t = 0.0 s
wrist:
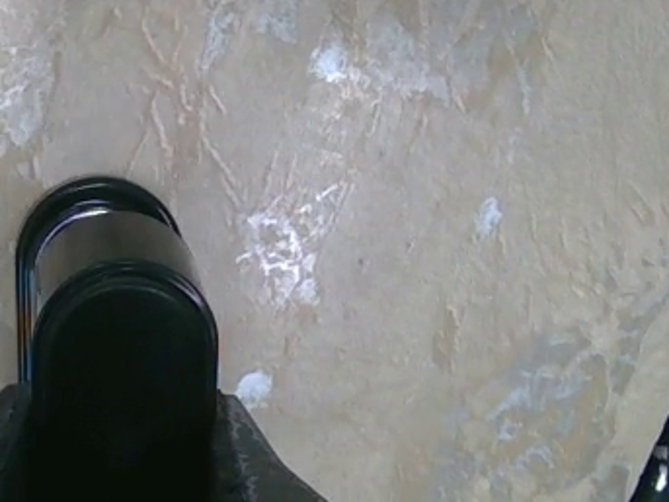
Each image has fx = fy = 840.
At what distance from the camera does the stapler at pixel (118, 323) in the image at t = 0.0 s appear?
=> 11.5 centimeters
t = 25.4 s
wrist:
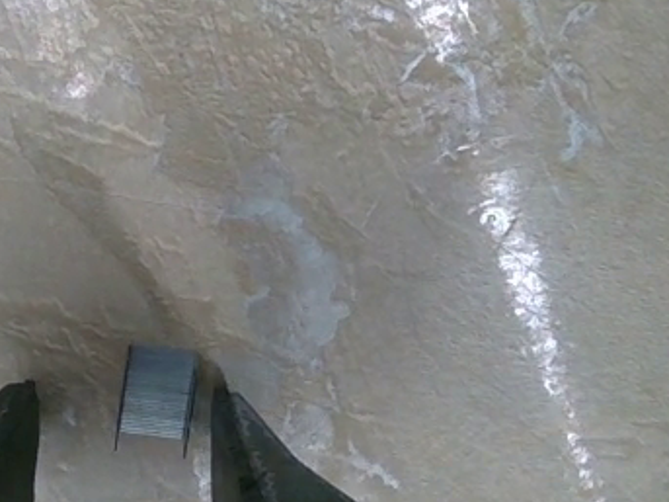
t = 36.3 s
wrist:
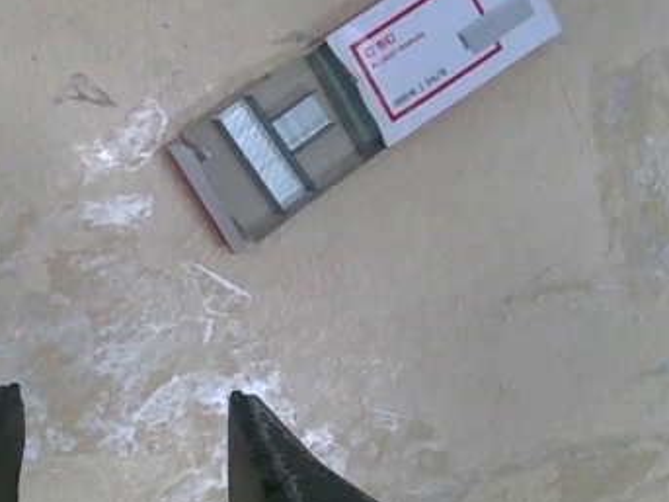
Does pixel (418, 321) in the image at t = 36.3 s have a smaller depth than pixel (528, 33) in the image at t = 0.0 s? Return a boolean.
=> false
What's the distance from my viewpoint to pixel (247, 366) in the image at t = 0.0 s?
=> 19.5 centimeters
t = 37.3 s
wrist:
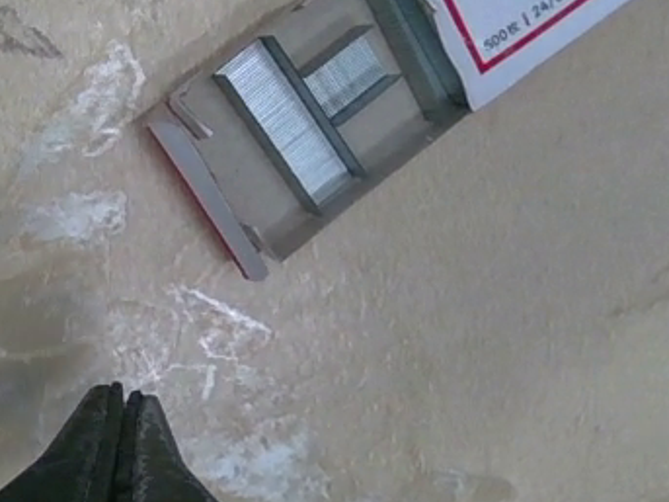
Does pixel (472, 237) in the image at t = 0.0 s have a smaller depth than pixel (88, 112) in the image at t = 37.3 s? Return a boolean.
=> false
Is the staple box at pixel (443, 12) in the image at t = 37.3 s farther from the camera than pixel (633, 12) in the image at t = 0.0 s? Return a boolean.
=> false
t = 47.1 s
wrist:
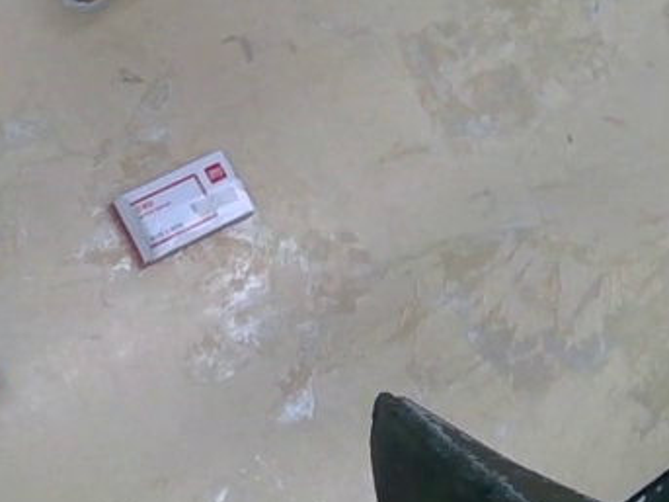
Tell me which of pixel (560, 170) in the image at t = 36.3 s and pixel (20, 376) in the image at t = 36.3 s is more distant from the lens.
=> pixel (560, 170) in the image at t = 36.3 s
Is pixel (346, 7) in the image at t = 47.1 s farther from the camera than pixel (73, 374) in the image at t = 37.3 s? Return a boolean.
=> true
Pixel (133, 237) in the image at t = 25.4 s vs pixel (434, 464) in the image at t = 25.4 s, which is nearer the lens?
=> pixel (133, 237) in the image at t = 25.4 s
